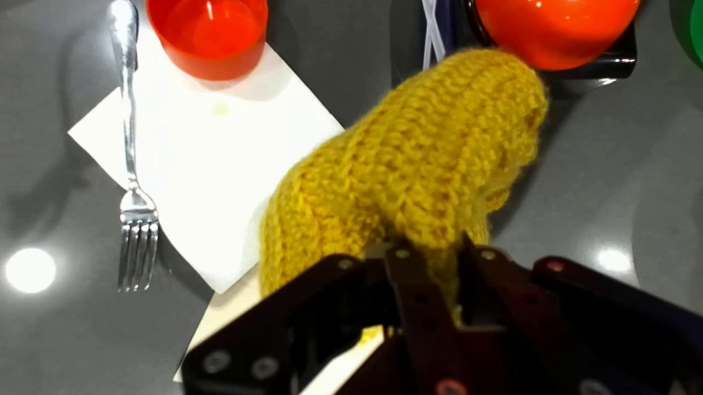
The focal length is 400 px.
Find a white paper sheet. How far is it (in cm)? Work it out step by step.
Pixel: (258, 142)
Edges: (140, 187), (281, 58)
Size in pixels = sqrt((281 - 140)^2 + (187 - 58)^2) = 191 px
Real size: about 14.2 cm
Depth = focal length * real size / size in pixels = 400 * 14.2 / 191 = 29.7 cm
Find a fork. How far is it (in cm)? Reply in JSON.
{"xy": [137, 207], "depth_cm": 30.0}
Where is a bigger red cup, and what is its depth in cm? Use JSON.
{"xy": [214, 62], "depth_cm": 26.3}
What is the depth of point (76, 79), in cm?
29.8
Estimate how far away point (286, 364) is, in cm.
8.5
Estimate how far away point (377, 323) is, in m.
0.13
